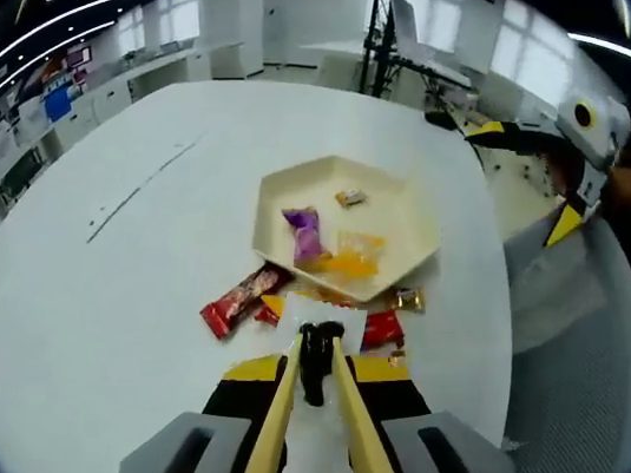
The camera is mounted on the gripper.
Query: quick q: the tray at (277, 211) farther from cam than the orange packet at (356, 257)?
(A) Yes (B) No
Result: A
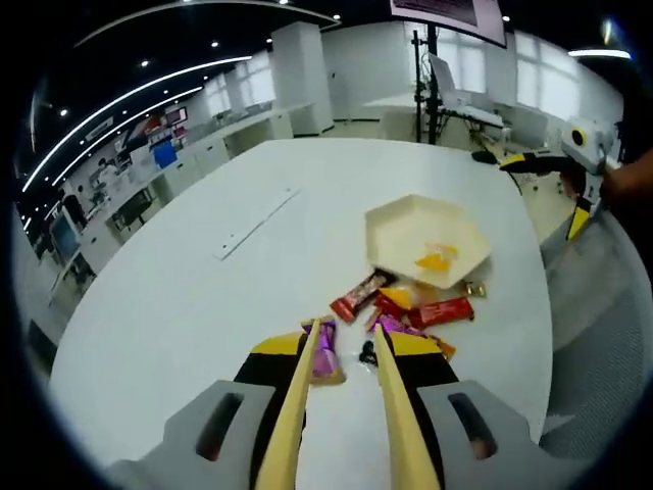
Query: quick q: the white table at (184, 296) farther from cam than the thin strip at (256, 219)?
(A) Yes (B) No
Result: B
